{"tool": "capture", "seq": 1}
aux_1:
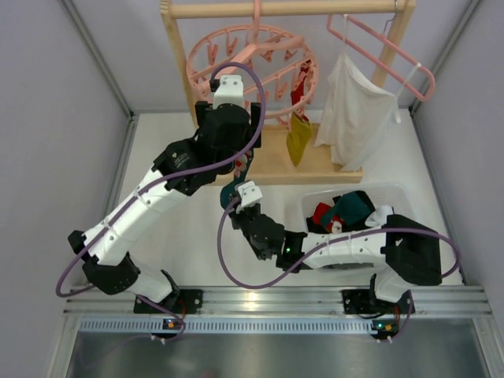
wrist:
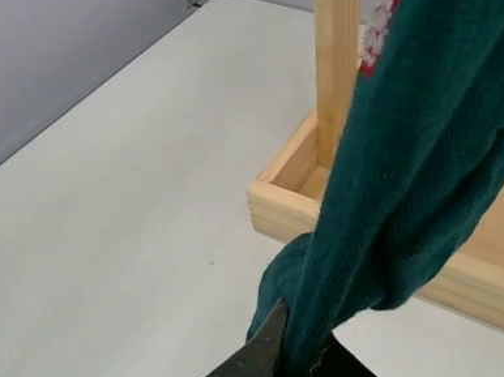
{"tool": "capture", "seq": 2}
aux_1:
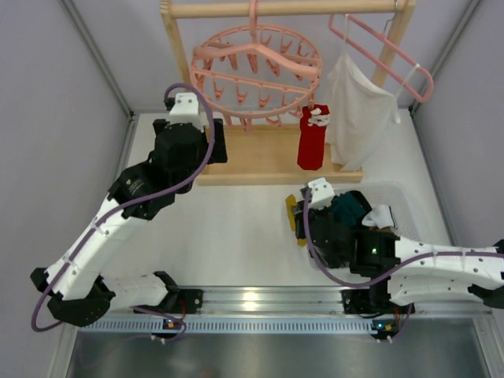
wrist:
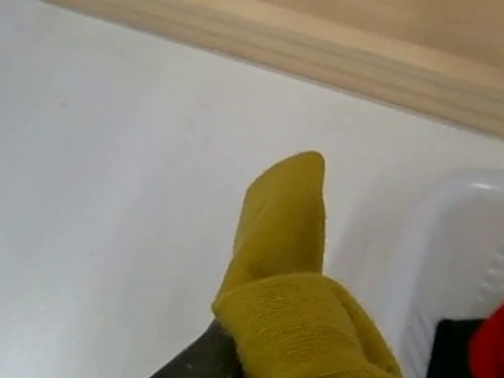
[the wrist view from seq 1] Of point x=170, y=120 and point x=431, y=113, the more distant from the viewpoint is point x=170, y=120.
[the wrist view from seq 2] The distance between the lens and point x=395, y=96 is 427 mm.
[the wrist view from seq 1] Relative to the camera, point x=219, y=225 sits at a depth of 461 mm.
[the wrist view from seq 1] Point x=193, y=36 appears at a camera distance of 693 mm.
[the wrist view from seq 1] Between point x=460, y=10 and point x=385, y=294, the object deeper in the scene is point x=385, y=294.
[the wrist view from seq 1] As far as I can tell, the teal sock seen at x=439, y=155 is 91 mm from the camera.
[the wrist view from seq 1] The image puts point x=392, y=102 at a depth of 80 mm.
